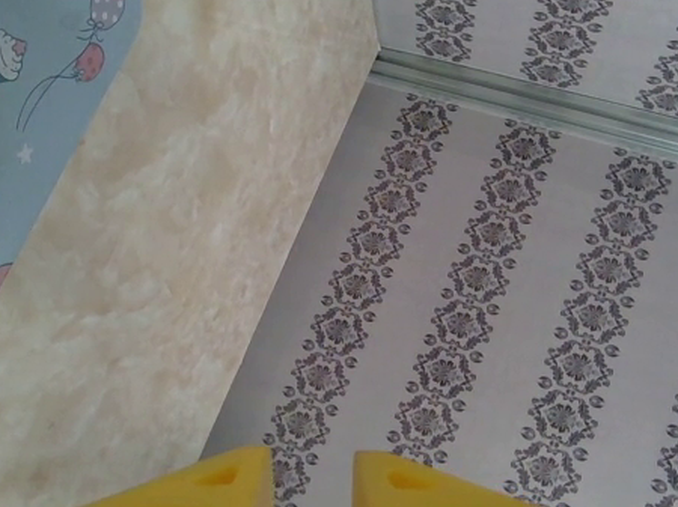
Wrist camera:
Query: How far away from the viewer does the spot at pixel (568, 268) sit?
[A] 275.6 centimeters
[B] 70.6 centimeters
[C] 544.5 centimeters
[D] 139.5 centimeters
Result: [B]
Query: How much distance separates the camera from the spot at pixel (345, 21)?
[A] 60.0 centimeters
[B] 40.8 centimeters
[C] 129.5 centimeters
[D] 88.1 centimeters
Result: [A]
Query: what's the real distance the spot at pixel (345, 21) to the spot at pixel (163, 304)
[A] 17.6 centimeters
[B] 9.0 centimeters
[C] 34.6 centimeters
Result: [C]
